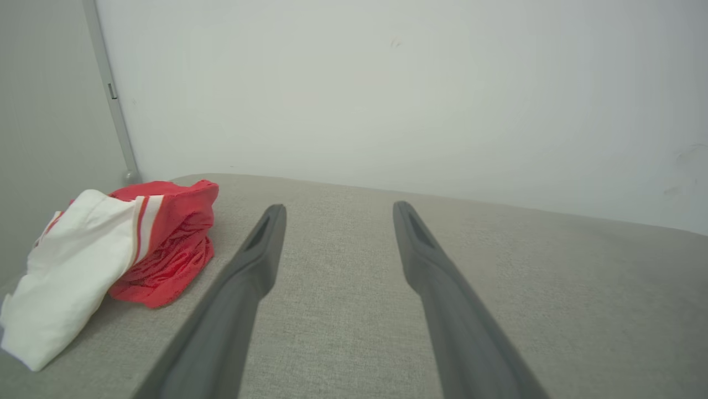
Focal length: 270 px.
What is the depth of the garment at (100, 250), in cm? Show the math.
True size ≈ 9.5 cm
Endpoints: (74, 200), (126, 299)
Size in pixels = √((126 - 74)² + (299 - 200)²) = 112 px
Distance = focal length × true size / size in pixels = 270 × 9.5 / 112 = 22.9 cm
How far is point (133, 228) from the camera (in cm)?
21.6
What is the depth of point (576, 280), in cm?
31.0
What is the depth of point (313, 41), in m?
0.566
